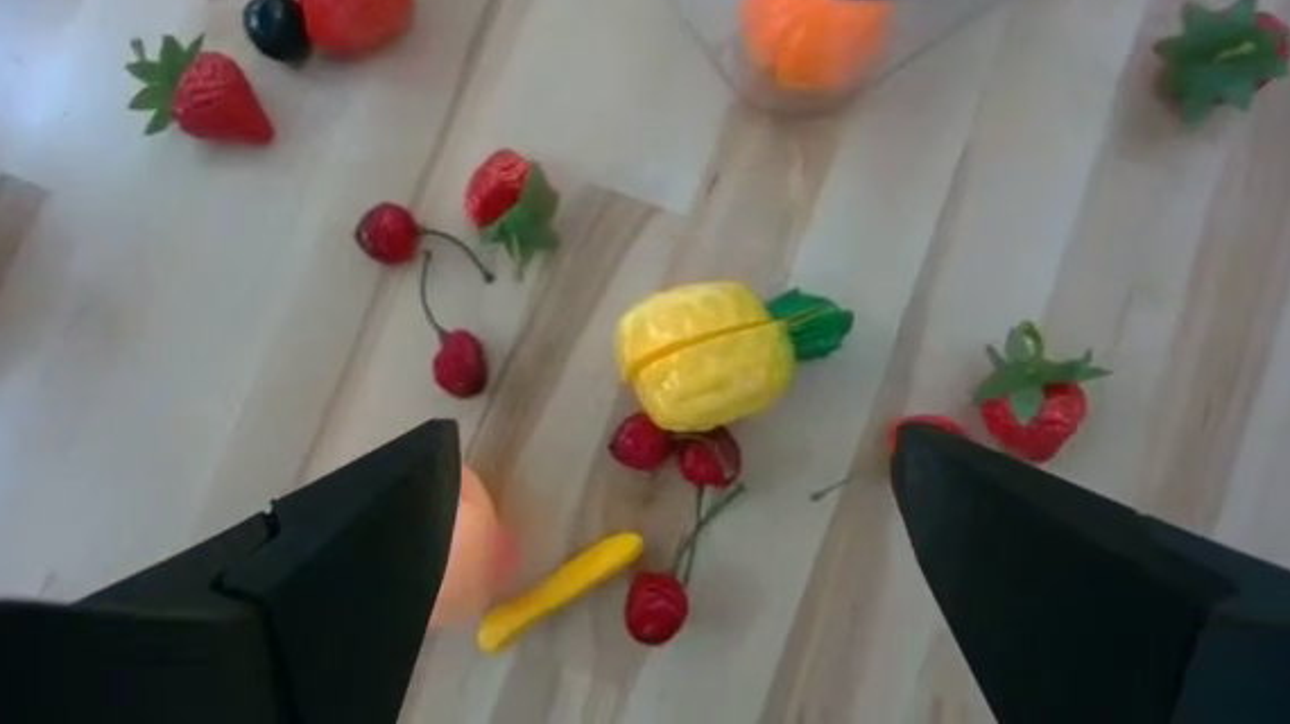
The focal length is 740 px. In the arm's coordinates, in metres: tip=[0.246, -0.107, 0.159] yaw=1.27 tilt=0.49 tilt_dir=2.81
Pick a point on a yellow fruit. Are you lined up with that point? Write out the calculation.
Yellow fruit: at (711, 356)
Going straight down, the gripper lands at: (637, 439)
Offset right in the image ≈ 0.022 m
Offset up in the image ≈ 0.026 m
Image right, in the arm's axes = (cos(yaw), sin(yaw)) = (cos(1.27), sin(1.27)) = (0.296, 0.955)
Image up, in the arm's axes = (-sin(yaw), cos(yaw)) = (-0.955, 0.296)
Move = offset right * image right + offset up * image up = 0.022 * (0.296, 0.955) + 0.026 * (-0.955, 0.296) = (-0.018, 0.029) m
Target = tip + move = (0.246, -0.107) + (-0.018, 0.029) = (0.228, -0.078) m
Length of the move = sqrt((-0.018)^2 + 0.029^2) = 0.034 m
Lined up (within 0.02 m)? 0.034 >= 0.02, so no
